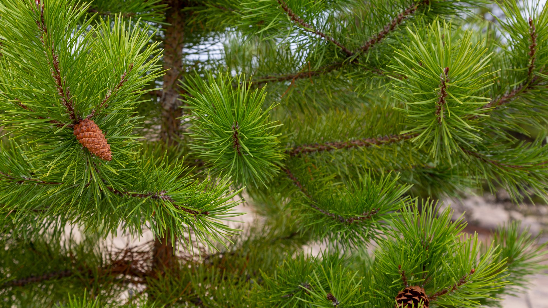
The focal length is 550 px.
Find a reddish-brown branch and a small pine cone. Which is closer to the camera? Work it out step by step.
Reddish-brown branch: pixel (350, 144), depth ~ 79.4 cm
Small pine cone: pixel (93, 139), depth ~ 51.7 cm
Comparison: 51.7 < 79.4
Closer to the camera: small pine cone
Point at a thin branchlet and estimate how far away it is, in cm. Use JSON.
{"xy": [53, 62], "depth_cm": 48.7}
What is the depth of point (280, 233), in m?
1.190
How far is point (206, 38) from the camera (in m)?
1.034
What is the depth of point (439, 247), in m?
0.633
